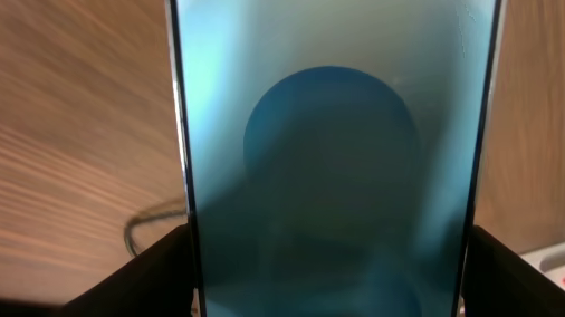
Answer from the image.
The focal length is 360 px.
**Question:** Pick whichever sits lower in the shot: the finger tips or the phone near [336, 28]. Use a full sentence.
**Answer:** In the shot, the finger tips appear lower than the phone near [336, 28].

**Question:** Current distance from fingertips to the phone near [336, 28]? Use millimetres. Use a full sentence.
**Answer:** From the end effector fingertips to the phone near [336, 28] it is 57 millimetres.

